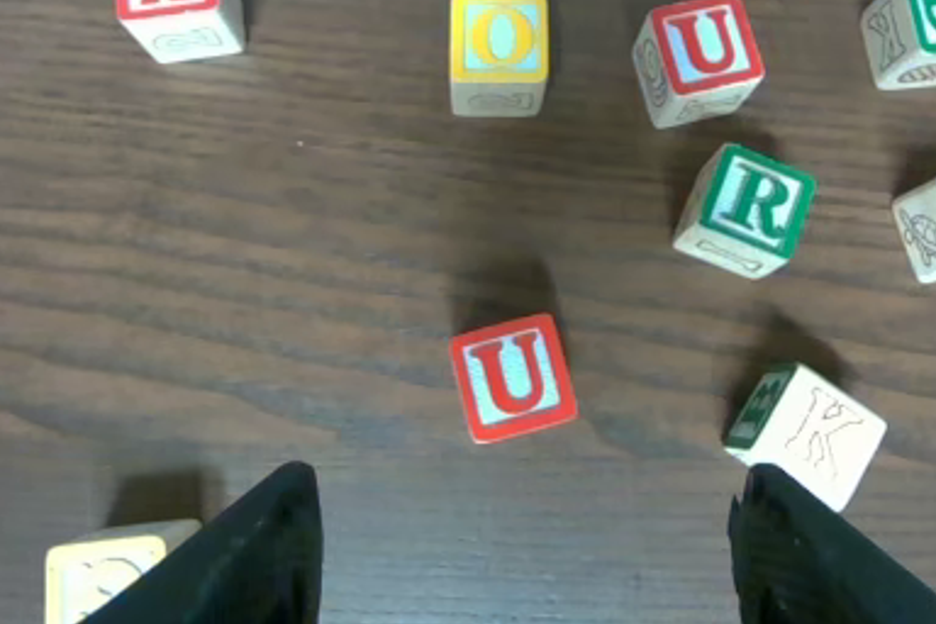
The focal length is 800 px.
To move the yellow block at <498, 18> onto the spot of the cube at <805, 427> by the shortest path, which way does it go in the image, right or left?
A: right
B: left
A: right
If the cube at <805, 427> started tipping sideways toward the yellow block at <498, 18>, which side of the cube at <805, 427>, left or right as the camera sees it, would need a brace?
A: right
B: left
B: left
